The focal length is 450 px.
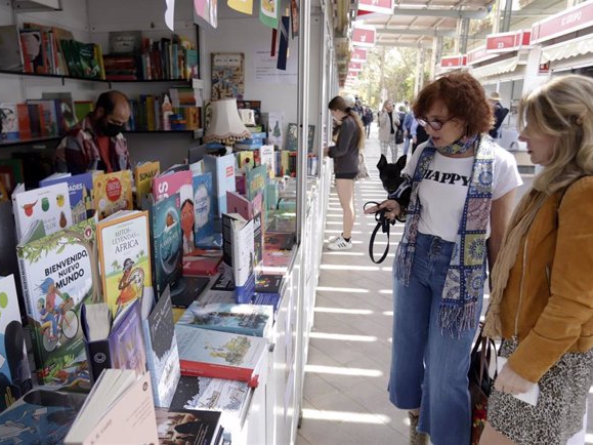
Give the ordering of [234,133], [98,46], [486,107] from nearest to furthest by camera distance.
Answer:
[486,107] → [234,133] → [98,46]

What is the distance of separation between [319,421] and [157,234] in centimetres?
153

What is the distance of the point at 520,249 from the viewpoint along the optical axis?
1.40m

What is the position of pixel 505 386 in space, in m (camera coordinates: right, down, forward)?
(0.64, 0.50, 1.38)

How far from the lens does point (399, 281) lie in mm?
1978

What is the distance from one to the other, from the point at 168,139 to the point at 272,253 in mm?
3183

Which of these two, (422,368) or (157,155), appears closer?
(422,368)

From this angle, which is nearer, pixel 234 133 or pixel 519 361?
pixel 519 361

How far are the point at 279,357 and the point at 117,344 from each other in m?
0.82

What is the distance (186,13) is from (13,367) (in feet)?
13.6

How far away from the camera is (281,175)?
377cm

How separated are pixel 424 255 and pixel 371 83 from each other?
42813mm

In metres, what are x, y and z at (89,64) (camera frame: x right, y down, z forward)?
(-1.99, -1.52, 4.24)

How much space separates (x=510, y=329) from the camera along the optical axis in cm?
147

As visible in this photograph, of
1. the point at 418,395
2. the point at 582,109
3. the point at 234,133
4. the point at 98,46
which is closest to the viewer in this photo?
the point at 582,109

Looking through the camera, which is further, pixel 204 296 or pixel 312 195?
pixel 312 195

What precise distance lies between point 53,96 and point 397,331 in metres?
3.64

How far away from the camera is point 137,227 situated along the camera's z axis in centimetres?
114

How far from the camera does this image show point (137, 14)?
430 cm

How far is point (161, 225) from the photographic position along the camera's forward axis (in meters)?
1.41

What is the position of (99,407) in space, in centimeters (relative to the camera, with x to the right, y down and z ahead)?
(-21, 19, 46)

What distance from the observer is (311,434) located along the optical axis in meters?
2.28

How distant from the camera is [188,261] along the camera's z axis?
169cm
